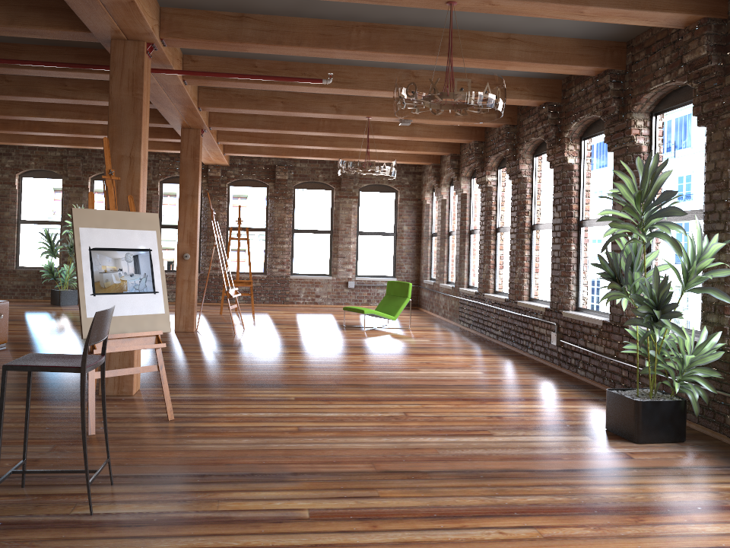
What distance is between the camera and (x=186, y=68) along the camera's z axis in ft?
23.8

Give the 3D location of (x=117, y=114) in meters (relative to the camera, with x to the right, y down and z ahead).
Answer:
(-2.14, -1.38, 5.77)

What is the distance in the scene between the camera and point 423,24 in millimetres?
6038

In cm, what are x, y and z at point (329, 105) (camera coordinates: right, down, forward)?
(-47, -225, 892)

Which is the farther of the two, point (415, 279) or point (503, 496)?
point (415, 279)

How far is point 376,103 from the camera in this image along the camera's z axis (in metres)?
9.00

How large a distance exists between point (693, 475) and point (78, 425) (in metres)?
4.15

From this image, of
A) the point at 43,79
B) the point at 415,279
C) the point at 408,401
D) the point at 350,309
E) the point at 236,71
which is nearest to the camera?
the point at 408,401

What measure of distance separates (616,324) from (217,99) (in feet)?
18.4

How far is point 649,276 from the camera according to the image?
209 inches

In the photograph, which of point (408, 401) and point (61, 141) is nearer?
point (408, 401)

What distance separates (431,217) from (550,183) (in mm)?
6439

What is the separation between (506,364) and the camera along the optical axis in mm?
8168

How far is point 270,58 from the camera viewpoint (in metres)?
7.28

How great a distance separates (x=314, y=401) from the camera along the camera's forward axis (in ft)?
19.3

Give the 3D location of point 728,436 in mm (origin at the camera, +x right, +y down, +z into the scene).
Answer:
(2652, 1181, 4968)

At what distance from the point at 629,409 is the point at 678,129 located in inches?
103

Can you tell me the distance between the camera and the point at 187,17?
582cm

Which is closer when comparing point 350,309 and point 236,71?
point 236,71

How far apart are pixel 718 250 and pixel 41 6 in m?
5.85

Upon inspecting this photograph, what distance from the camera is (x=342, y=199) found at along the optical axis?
15310 millimetres

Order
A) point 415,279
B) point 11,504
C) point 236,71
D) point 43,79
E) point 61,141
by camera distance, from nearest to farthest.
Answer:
point 11,504, point 236,71, point 43,79, point 61,141, point 415,279

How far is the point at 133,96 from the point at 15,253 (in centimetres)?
1041
